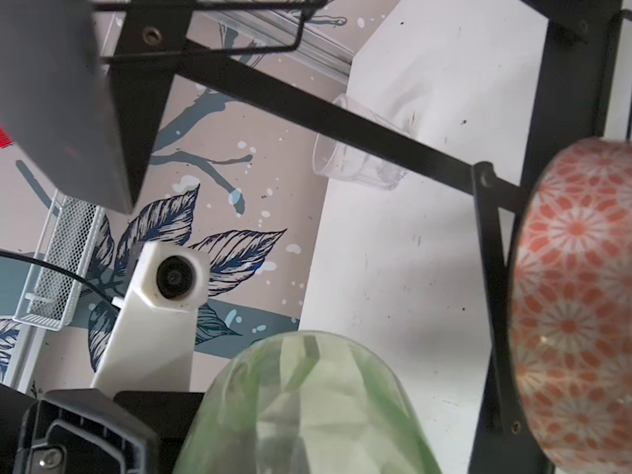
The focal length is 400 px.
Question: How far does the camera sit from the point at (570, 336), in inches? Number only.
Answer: 4.4

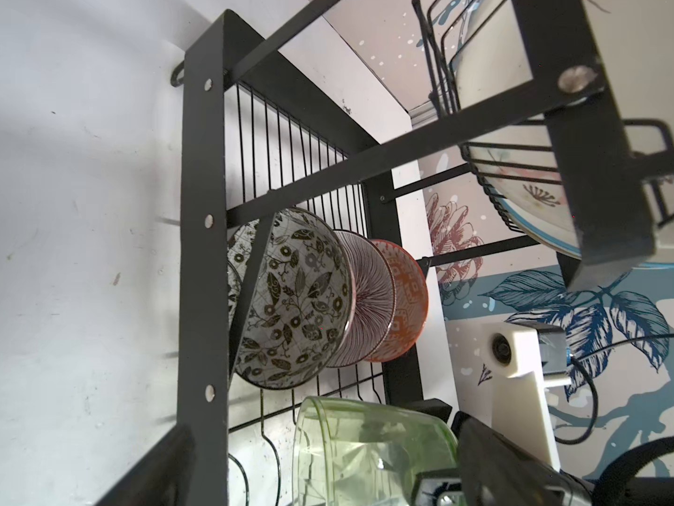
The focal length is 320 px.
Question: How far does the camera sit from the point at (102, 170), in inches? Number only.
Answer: 8.0

